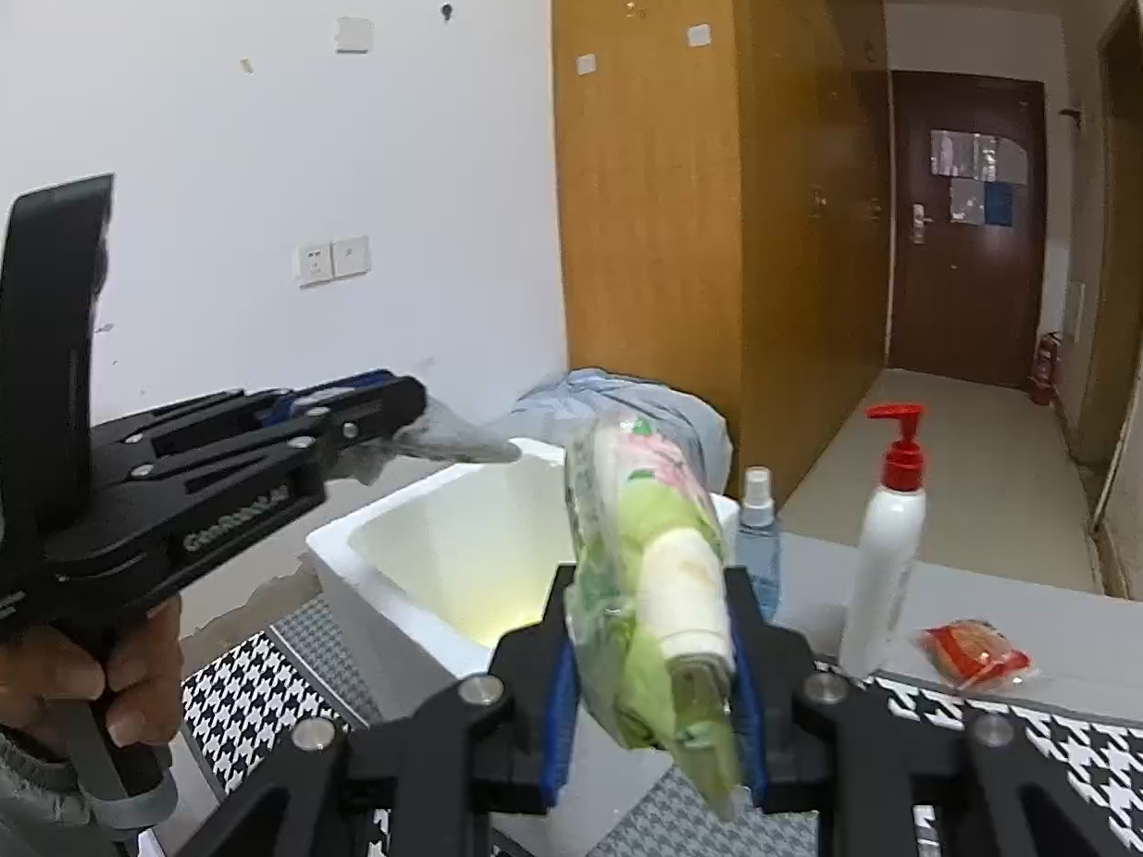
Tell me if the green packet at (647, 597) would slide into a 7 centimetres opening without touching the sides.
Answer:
yes
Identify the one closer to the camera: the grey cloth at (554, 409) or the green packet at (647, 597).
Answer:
the green packet
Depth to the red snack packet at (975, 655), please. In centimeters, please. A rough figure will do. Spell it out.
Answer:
thirty-four centimetres
